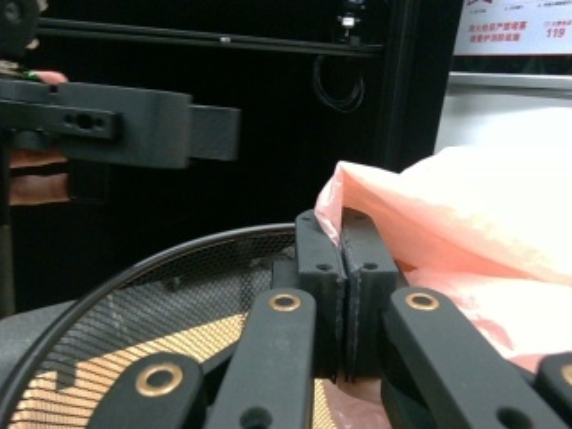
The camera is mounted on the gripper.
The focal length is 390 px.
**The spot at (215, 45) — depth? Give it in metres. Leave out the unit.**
1.22

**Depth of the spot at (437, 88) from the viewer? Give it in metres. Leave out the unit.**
1.43

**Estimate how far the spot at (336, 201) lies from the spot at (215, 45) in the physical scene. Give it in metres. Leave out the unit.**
1.24

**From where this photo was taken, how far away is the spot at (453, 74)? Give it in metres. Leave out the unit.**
1.60

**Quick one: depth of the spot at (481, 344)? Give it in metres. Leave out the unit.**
0.06

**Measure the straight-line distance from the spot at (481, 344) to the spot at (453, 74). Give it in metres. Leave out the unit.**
1.78

